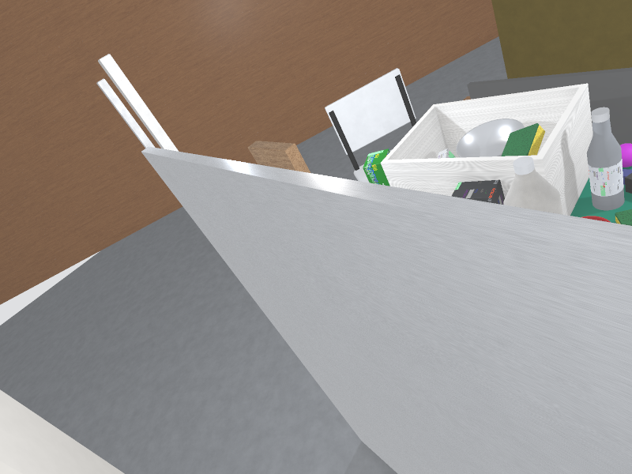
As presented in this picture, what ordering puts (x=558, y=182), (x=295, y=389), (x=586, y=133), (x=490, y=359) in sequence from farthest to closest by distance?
(x=295, y=389)
(x=586, y=133)
(x=558, y=182)
(x=490, y=359)

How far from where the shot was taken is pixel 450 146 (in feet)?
4.234

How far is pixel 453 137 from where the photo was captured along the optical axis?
1.263 meters

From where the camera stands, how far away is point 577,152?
0.954 m

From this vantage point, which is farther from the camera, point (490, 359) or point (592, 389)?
point (490, 359)

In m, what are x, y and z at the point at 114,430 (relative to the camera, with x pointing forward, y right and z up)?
(2.269, -1.100, -1.057)

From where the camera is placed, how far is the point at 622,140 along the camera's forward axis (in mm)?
1242

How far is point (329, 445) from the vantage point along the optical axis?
5.398ft

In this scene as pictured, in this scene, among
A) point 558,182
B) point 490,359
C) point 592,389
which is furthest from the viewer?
point 558,182

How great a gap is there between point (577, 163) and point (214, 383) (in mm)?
1933

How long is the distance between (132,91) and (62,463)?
5.969 feet

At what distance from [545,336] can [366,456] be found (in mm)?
1467

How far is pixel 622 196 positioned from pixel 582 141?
0.155 meters

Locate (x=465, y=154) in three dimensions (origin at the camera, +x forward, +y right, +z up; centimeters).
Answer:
(109.1, 39.2, 21.6)

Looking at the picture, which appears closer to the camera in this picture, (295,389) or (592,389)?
(592,389)

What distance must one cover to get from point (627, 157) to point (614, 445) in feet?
2.959

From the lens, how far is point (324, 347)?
2.924 feet

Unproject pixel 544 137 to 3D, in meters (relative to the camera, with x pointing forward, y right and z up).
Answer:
(1.086, 0.596, 0.261)

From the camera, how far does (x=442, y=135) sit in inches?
50.05

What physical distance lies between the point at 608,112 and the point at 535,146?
0.456 feet

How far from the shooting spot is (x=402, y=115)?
7.314ft

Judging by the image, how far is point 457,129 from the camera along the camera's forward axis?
4.047ft
